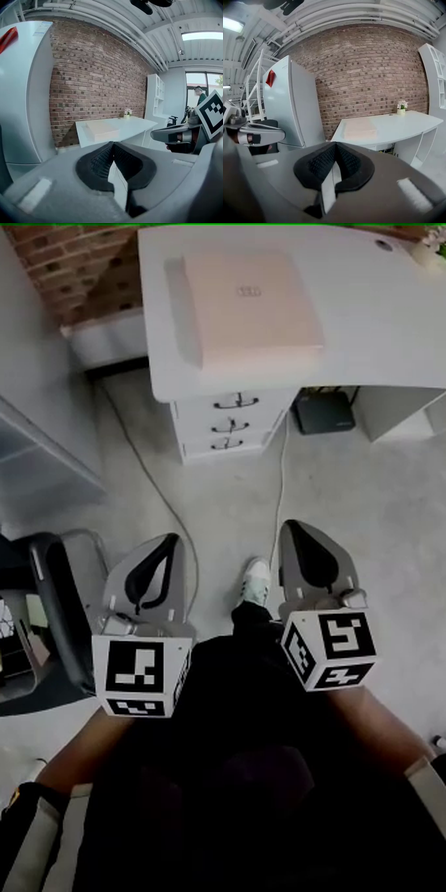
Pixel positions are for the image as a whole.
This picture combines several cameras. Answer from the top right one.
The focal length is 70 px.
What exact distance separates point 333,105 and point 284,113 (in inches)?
26.97

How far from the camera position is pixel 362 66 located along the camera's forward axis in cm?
80.9

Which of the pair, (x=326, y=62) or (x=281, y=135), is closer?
(x=281, y=135)

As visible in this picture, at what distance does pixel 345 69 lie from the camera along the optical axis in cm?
87.7

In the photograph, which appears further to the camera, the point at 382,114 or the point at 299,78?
the point at 382,114

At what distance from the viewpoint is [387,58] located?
2.219 feet

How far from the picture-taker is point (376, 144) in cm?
37.6

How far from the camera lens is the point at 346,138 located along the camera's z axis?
477mm

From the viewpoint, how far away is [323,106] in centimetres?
106.7

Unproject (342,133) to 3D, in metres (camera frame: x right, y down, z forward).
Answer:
(0.069, 0.201, 0.578)

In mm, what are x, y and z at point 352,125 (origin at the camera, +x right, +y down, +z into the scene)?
(160, 125, 578)

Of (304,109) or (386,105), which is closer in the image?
(304,109)

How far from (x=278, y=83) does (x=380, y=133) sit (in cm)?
97.7

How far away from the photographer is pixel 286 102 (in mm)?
473

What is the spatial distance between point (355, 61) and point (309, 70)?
782 mm

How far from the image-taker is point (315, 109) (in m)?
0.89

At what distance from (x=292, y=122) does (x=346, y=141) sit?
46.3cm
